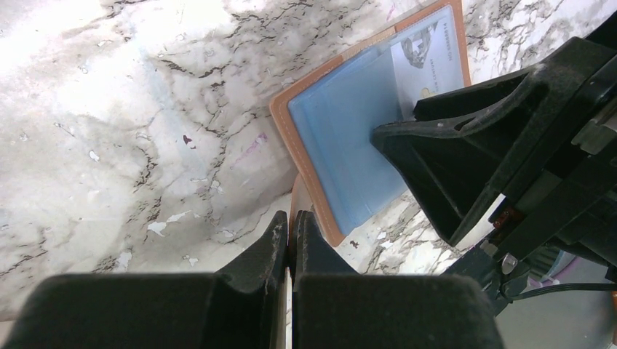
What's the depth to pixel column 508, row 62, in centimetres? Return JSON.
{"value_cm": 26.5}
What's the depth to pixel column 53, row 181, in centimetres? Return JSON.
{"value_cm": 13.1}
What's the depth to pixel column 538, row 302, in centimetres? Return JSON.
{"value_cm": 42.2}
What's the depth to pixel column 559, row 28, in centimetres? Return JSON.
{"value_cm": 29.2}
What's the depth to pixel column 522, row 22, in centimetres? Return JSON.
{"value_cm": 26.2}
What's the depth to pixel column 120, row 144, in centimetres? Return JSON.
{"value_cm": 13.9}
